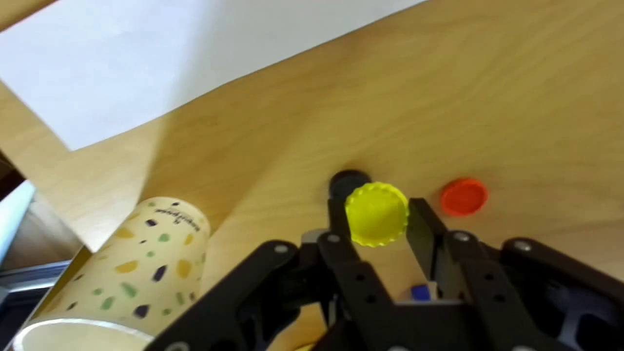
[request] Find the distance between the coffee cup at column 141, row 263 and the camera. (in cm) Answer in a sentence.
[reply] Measured from the camera, the coffee cup at column 141, row 263 is 21.2 cm away.
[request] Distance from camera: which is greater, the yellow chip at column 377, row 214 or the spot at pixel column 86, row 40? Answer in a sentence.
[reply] When the yellow chip at column 377, row 214 and the spot at pixel column 86, row 40 are compared by camera distance, the farther is the spot at pixel column 86, row 40.
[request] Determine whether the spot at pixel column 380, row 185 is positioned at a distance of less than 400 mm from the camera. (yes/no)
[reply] yes
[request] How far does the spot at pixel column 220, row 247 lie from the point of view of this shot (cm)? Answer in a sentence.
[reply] The camera is separated from the spot at pixel column 220, row 247 by 29.4 cm.
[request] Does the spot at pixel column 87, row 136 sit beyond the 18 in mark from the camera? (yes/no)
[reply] no
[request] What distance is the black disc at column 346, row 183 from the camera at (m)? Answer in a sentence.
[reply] The depth of the black disc at column 346, row 183 is 0.239 m.
